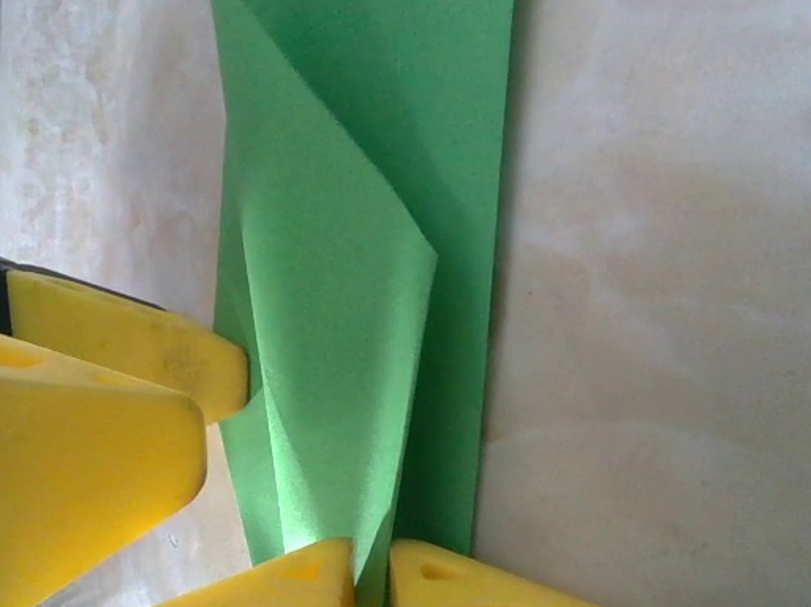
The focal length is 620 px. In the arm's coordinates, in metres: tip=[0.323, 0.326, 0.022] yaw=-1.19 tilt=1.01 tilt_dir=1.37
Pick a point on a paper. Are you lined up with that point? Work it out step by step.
Paper: at (339, 313)
Where the gripper would land if lowered vertically: (374, 570)
Gap right in the image ≈ -0.012 m
Gap up in the image ≈ 0.039 m
Image right, in the arm's axes = (cos(yaw), sin(yaw)) = (cos(-1.19), sin(-1.19)) = (0.372, -0.928)
Image up, in the arm's axes = (-sin(yaw), cos(yaw)) = (0.928, 0.372)
Move = gap right · image right + gap up · image up = -0.012 · (0.372, -0.928) + 0.039 · (0.928, 0.372) = (0.032, 0.026) m
Target = tip + move = (0.323, 0.326) + (0.032, 0.026) = (0.355, 0.352) m
Distance to move = √(0.032² + 0.026²) = 0.041 m
Lined up (within 0.02 m)? 0.041 ≥ 0.02, so no
